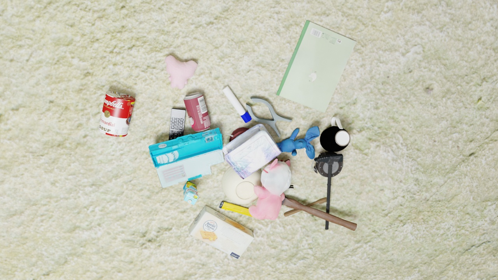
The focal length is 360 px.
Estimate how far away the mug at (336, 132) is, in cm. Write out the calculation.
Endpoints: (331, 118), (348, 144)
Real size ≈ 10.3 cm
Size in the image = √((348 - 331)² + (144 - 118)²) = 31 px
Distance from the camera = focal length · real size / size in the image = 360 · 10.3 / 31 = 119.6 cm
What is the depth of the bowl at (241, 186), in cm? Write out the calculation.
Endpoints: (221, 184), (261, 184)
Real size ≈ 13.5 cm
Size in the image = 261 - 221 = 40 px
Distance from the camera = focal length · real size / size in the image = 360 · 13.5 / 40 = 121.5 cm
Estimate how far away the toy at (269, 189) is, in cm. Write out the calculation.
Endpoints: (282, 161), (258, 219)
Real size ≈ 20.7 cm
Size in the image = √((282 - 258)² + (219 - 161)²) = 63 px
Distance from the camera = focal length · real size / size in the image = 360 · 20.7 / 63 = 118.3 cm
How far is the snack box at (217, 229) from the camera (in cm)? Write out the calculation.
Endpoints: (195, 218), (247, 247)
Real size ≈ 21.2 cm
Size in the image = √((247 - 195)² + (247 - 218)²) = 60 px
Distance from the camera = focal length · real size / size in the image = 360 · 21.2 / 60 = 127.2 cm
